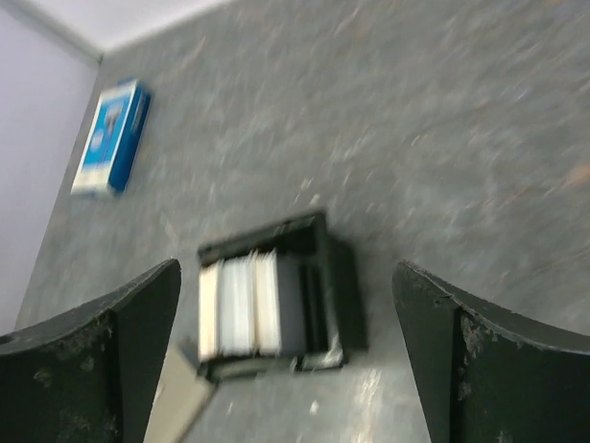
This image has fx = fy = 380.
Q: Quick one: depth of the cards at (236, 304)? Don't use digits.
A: thirty-five centimetres
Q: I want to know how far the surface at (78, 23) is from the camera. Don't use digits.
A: seventy-seven centimetres
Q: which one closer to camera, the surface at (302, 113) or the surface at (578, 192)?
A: the surface at (578, 192)
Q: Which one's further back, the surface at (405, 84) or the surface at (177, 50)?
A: the surface at (177, 50)
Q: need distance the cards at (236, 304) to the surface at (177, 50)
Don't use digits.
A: fifty-one centimetres
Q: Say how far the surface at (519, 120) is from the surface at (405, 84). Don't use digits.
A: twelve centimetres
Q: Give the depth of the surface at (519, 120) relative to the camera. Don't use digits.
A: thirty-two centimetres
